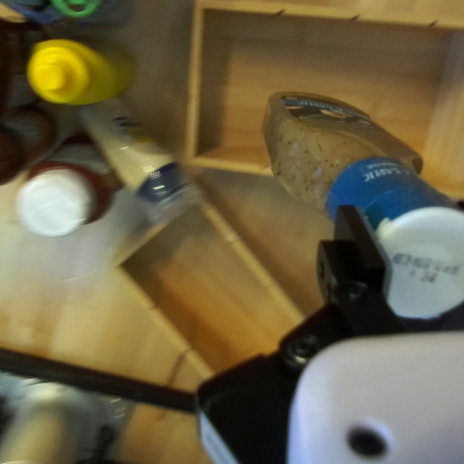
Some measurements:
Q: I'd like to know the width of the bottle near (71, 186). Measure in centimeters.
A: 6.6 cm
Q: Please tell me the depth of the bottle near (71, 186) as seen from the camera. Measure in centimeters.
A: 36.0 cm
